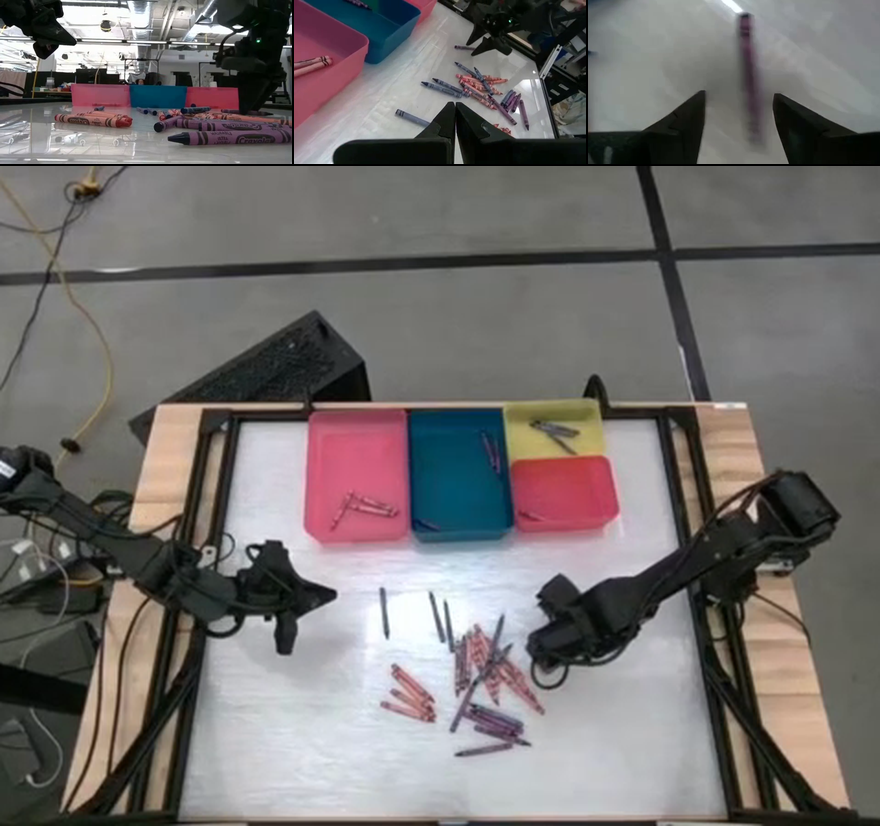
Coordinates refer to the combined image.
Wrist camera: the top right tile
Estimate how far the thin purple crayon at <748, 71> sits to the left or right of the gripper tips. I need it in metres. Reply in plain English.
The arm's lateral step to align the jaws with the thin purple crayon at <748, 71> is 0.004 m right.
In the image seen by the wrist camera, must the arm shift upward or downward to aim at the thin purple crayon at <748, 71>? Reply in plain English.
As shown by the wrist cam, the gripper reaches the thin purple crayon at <748, 71> in aim by moving up.
